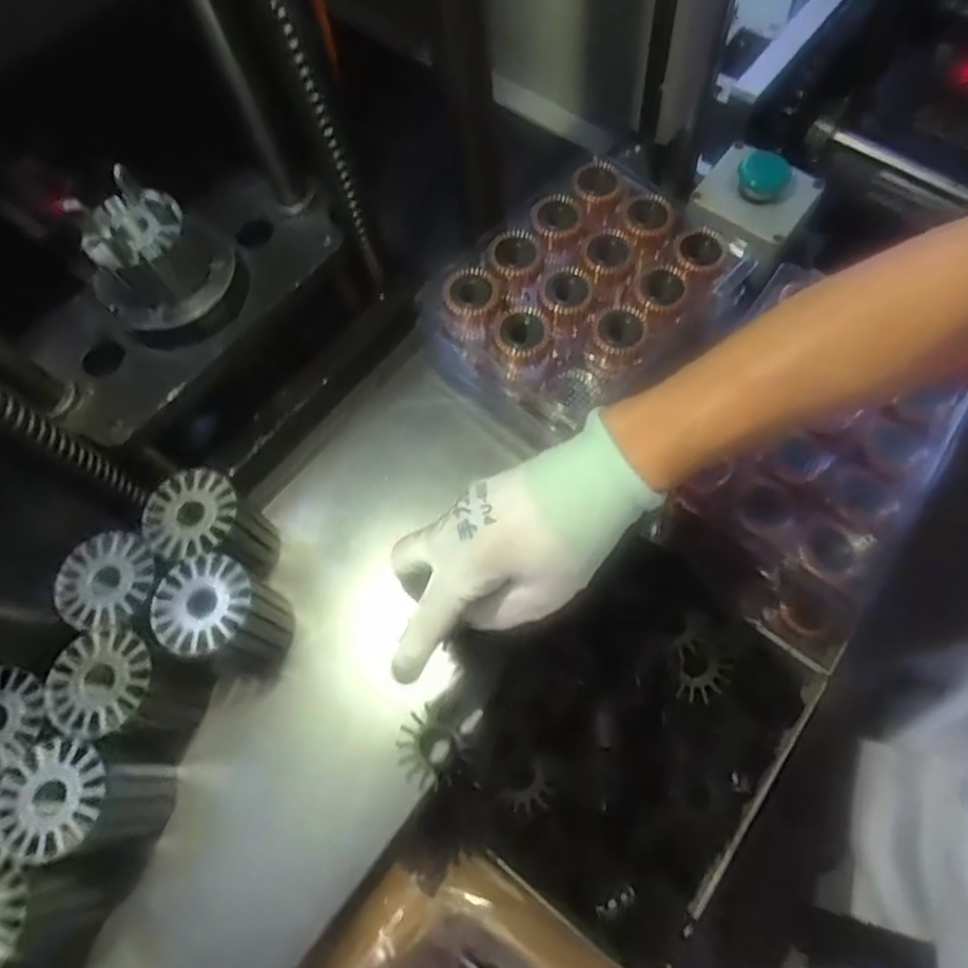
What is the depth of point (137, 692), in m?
0.386
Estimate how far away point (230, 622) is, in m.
0.404
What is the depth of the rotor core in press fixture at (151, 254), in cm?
41.4
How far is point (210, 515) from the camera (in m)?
0.424
